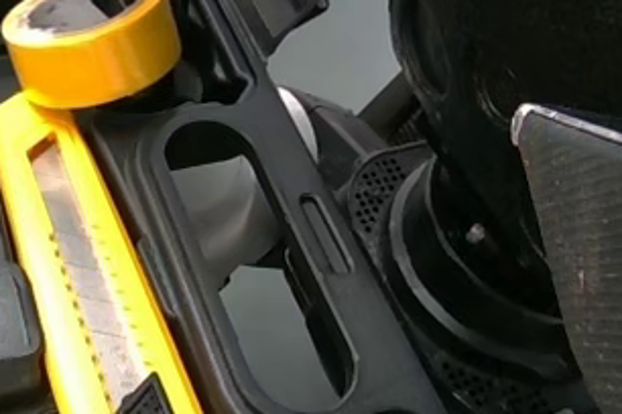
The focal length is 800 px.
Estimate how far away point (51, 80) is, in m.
0.214
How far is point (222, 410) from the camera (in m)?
0.180
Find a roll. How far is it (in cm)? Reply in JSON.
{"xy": [90, 39], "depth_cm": 20.5}
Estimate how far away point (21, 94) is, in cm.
23.3
